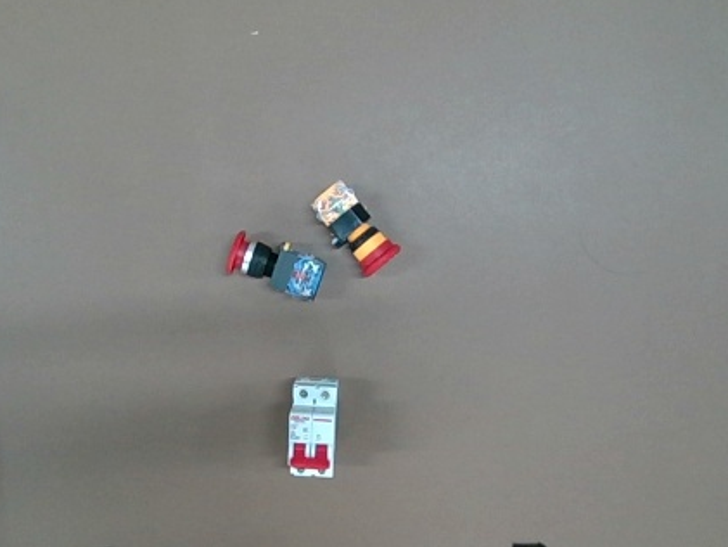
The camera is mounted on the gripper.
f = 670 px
Operator: Quick one: depth of the point at (x=156, y=284)?
Options: 12.2cm | 34.2cm | 20.5cm | 57.3cm
Robot: 57.3cm
Operator: From the camera, how far is the point at (x=407, y=418)?
Options: 39.4cm | 86.3cm | 58.3cm | 26.7cm
Robot: 58.3cm
Operator: Give me the range from the camera to the point at (x=211, y=535).
Options: 59.0cm | 37.0cm
Robot: 59.0cm
Operator: how far between the point at (x=211, y=535) and the point at (x=156, y=284)
Options: 23.1cm | 50.0cm
Robot: 23.1cm
Operator: what depth is the point at (x=486, y=416) at
Options: 20.0cm | 58.3cm | 34.2cm | 99.5cm
Robot: 58.3cm
Operator: how far is it the point at (x=242, y=203) to the point at (x=319, y=490)
Options: 17.7cm | 56.4cm | 26.1cm | 38.4cm
Robot: 26.1cm
Operator: How far is the point at (x=403, y=319) from me, looking through this camera?
Options: 57.7cm | 123.9cm | 266.2cm
Robot: 57.7cm
